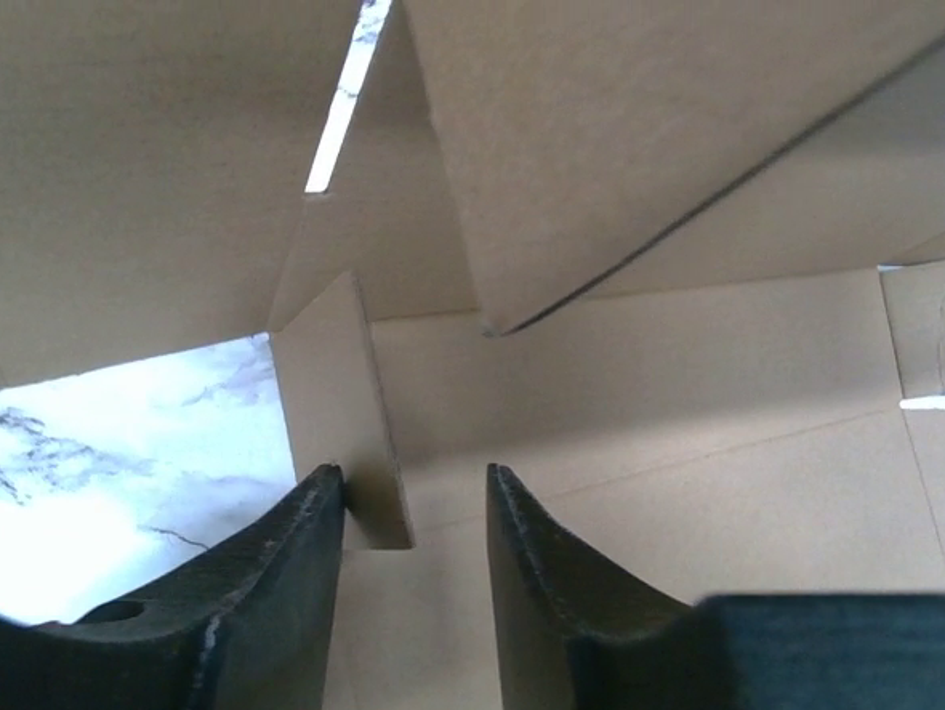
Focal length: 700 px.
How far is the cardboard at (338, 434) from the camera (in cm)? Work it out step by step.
True size ≈ 5.6 cm
Edges: (311, 303), (363, 547)
Size in pixels = √((363 − 311)² + (547 − 303)²) = 249 px
Depth = focal length × true size / size in pixels = 700 × 5.6 / 249 = 15.7 cm
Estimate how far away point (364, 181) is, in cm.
12.7
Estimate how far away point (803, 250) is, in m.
0.240
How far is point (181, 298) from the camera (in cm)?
14.6
